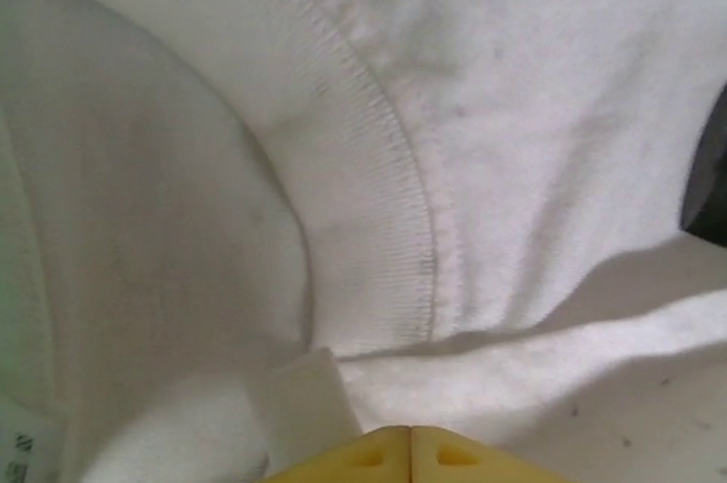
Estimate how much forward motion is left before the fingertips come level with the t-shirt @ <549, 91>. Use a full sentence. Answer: To be level with the t-shirt @ <549, 91>, the gripper must still advance 0.055 m.
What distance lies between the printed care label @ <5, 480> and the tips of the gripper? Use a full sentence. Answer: The Euclidean distance from the gripper fingertips to the printed care label @ <5, 480> is 0.058 m.
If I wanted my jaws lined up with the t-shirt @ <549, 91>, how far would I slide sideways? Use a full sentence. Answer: In the left-right direction, the t-shirt @ <549, 91> is displaced from the claw by 0.029 m right.
